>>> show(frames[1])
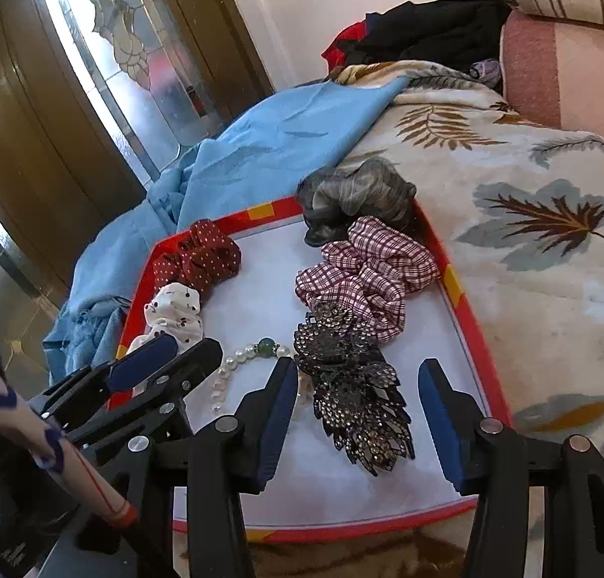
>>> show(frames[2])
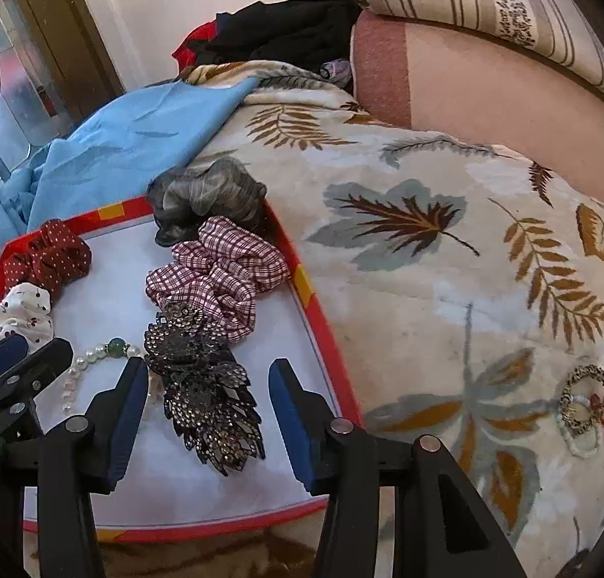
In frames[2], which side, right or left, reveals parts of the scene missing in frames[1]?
Right
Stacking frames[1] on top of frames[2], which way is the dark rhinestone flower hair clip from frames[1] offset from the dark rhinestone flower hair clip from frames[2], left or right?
Right
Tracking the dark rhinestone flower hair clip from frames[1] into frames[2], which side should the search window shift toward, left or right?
Left
